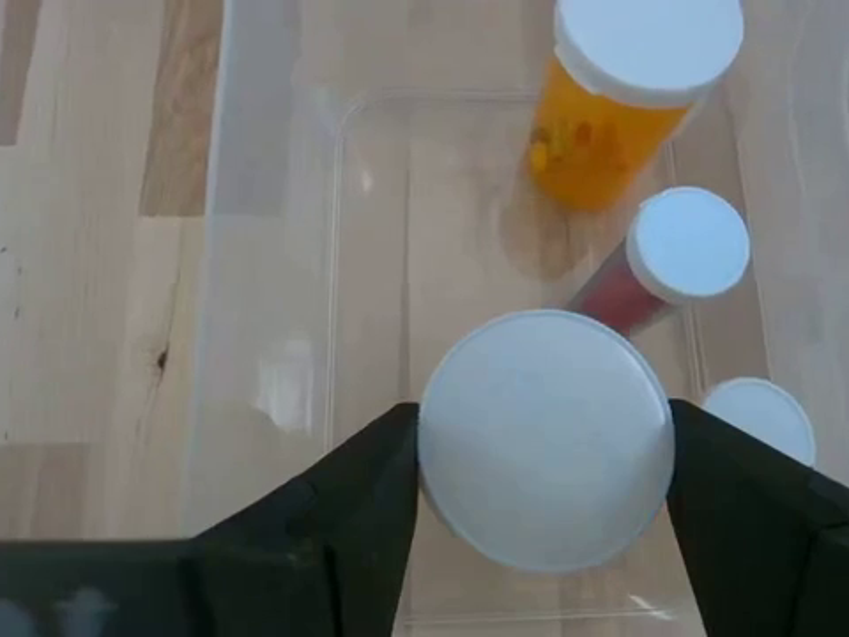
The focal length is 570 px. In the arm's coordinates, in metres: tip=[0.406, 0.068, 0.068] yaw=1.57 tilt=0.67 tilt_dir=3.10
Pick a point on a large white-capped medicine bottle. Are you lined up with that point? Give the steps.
Large white-capped medicine bottle: pixel (547, 441)
Where the gripper would land if lowered vertically: (518, 418)
Error right in the image: about 0.003 m
Error up in the image: about -0.006 m
Image right, in the arm's axes = (cos(yaw), sin(yaw)) = (cos(1.57), sin(1.57)) = (0.001, 1.000)
Image up, in the arm's axes = (-sin(yaw), cos(yaw)) = (-1.000, 0.001)
Move = error right * image right + error up * image up = 0.003 * (0.001, 1.000) + (-0.006) * (-1.000, 0.001) = (0.006, 0.003) m
Goal = tip + move = (0.406, 0.068) + (0.006, 0.003) = (0.412, 0.071) m
Distance to move = sqrt(0.006^2 + 0.003^2) = 0.007 m
Lined up (within 0.02 m)? 0.007 < 0.02, so yes
